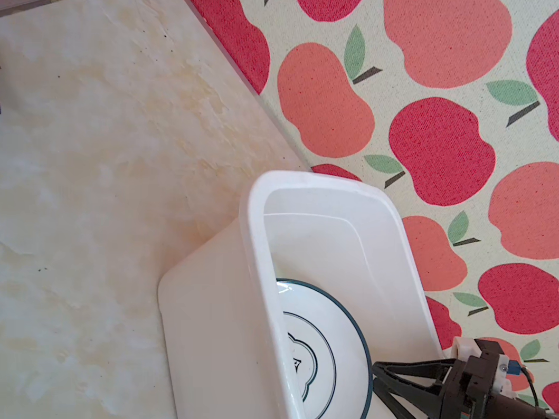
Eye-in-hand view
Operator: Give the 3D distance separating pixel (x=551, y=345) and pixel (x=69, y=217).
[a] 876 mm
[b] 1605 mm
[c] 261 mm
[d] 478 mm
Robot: a
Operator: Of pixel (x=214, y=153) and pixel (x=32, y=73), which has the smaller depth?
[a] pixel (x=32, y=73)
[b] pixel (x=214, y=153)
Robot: a
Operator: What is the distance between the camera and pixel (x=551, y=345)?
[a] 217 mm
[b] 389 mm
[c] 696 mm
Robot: c
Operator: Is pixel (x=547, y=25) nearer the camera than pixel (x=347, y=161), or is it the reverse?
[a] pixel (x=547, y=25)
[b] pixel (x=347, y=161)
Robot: a
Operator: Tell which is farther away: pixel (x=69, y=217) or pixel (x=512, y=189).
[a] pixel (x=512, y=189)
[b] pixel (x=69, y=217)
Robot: a
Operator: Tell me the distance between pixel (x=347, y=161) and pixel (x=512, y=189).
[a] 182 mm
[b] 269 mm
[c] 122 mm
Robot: b
